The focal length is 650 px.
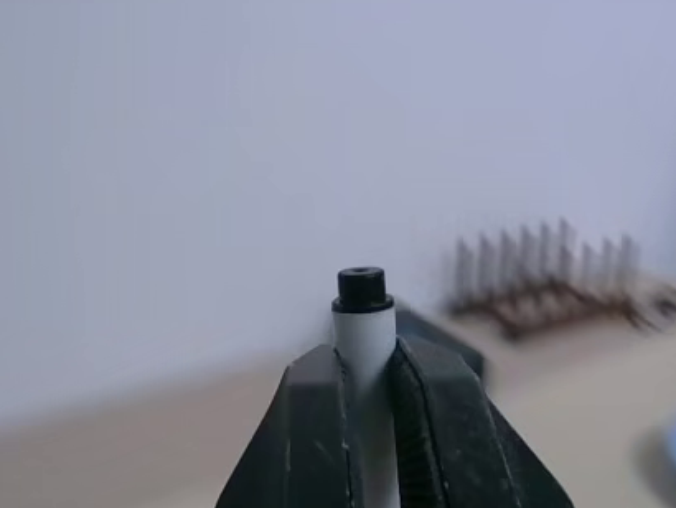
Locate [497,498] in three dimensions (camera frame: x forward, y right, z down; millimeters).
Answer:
(64, 16, 25)

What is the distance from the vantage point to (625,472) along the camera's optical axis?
0.483 m

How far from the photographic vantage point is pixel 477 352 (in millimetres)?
639

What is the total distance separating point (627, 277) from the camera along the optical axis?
2.901 feet

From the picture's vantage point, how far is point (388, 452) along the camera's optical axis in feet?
0.311

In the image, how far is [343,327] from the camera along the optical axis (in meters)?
0.097

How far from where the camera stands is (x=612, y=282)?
863 millimetres

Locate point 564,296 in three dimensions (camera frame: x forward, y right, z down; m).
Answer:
(0.809, 0.278, 0.053)

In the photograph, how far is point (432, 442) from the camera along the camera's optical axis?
0.071 metres

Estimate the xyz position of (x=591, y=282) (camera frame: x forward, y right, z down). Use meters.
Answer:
(0.858, 0.329, 0.039)

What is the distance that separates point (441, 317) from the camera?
0.761 m

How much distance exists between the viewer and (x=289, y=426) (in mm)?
72
